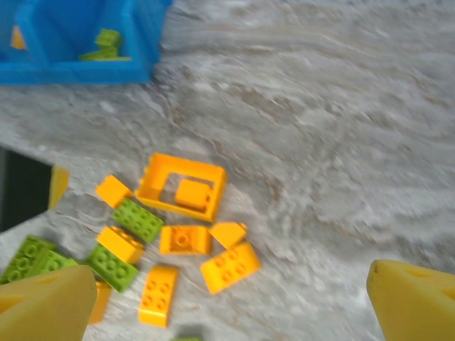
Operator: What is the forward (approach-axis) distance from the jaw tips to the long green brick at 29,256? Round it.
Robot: 0.19m
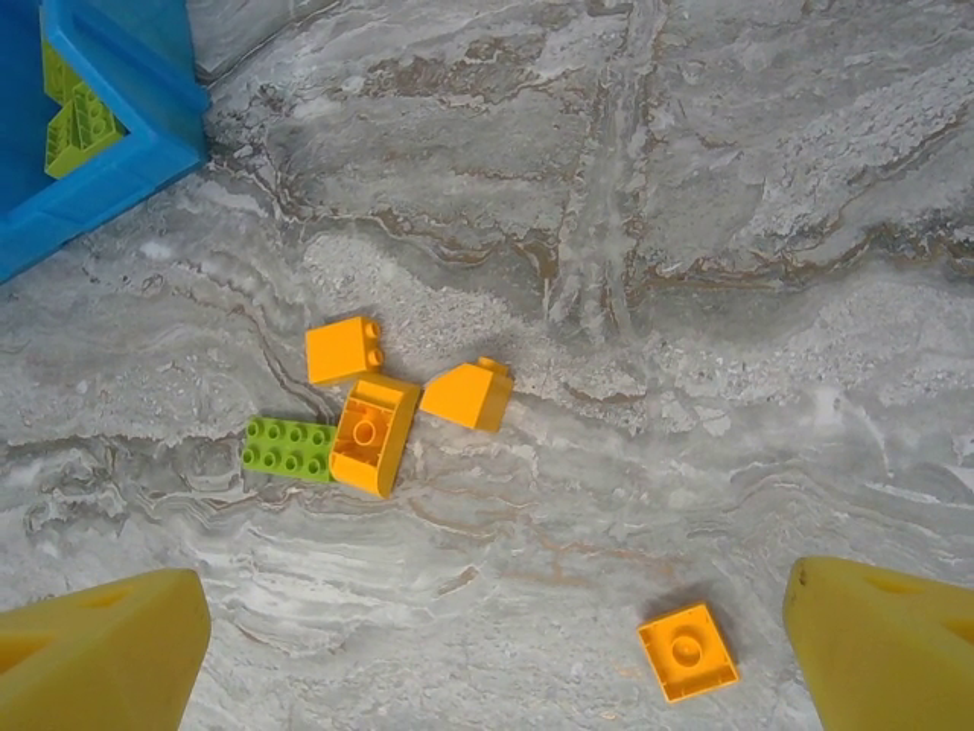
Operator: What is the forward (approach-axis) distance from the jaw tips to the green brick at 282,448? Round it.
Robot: 0.22m
